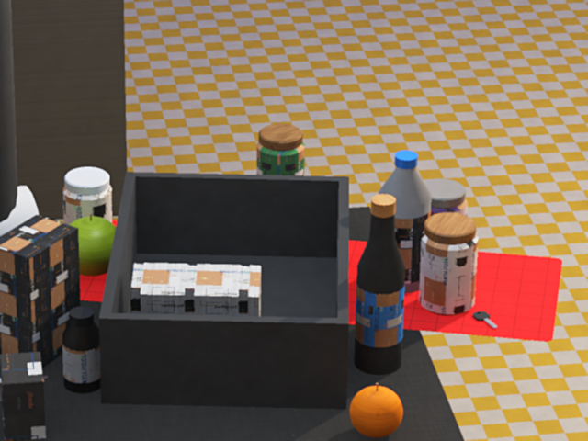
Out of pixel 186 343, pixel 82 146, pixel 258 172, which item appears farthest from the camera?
pixel 82 146

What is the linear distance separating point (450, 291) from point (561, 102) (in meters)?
2.254

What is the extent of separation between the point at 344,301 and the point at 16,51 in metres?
1.825

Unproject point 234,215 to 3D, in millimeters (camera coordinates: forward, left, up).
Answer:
(3308, 80, 7)

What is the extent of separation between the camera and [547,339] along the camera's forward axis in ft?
10.338

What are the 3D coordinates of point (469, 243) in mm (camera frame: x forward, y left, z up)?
(3162, -227, -29)

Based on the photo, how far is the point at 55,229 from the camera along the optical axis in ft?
10.007

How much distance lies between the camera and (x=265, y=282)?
3.270m

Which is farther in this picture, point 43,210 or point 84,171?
point 43,210

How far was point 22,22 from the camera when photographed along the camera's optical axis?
182.50 inches

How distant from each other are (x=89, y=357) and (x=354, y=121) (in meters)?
2.334

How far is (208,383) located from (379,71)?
2602 millimetres

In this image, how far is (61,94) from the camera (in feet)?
15.470

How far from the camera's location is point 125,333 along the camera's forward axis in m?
2.950

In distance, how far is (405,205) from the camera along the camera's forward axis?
319.5 centimetres

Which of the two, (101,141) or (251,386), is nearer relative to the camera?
(251,386)

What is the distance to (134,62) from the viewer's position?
5.531 metres
